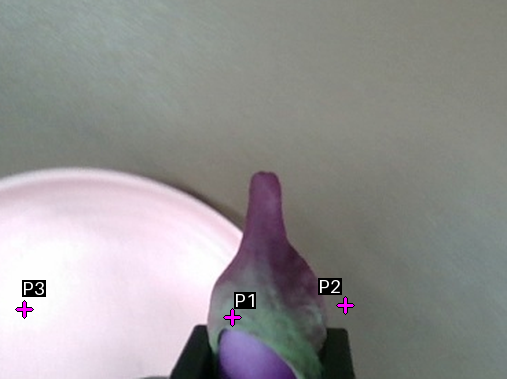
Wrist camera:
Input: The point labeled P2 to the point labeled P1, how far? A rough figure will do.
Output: 5 inches.
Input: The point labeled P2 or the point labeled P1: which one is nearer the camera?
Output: The point labeled P1.
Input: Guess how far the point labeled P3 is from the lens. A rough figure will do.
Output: 10 inches.
